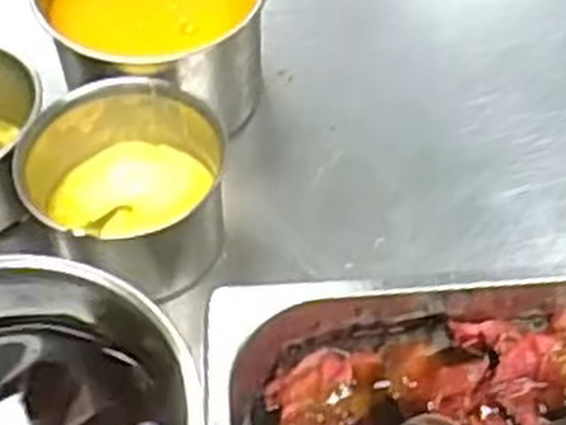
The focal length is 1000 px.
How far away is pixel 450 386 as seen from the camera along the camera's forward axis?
0.616m

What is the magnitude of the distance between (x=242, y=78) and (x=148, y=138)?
0.099 m

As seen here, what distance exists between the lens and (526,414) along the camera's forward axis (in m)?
0.616

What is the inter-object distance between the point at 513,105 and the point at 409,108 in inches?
3.74

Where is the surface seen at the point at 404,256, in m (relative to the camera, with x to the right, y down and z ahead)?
(0.094, 0.034, 0.769)

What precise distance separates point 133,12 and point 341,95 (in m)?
0.193

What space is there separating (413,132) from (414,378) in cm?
29.0

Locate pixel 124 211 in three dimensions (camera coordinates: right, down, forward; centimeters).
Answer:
(-11.5, -0.2, 75.7)

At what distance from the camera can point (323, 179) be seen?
83.0cm

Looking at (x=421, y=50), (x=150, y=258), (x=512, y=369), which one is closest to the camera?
(x=512, y=369)

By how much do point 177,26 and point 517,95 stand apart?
0.312 m

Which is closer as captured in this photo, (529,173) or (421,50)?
(529,173)

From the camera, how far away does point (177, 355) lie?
474 millimetres

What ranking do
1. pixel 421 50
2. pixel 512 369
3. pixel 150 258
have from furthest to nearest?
pixel 421 50, pixel 150 258, pixel 512 369

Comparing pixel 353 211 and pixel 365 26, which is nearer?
pixel 353 211

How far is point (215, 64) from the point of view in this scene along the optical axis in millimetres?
810

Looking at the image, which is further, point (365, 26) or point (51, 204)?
point (365, 26)

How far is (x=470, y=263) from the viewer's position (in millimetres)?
764

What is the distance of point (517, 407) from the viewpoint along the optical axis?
62.1 centimetres

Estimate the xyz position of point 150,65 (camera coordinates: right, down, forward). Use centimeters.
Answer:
(-10.1, -11.3, 78.1)

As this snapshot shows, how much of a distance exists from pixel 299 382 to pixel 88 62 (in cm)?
31.1

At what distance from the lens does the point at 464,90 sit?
89.8 cm

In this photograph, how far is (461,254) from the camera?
769 millimetres
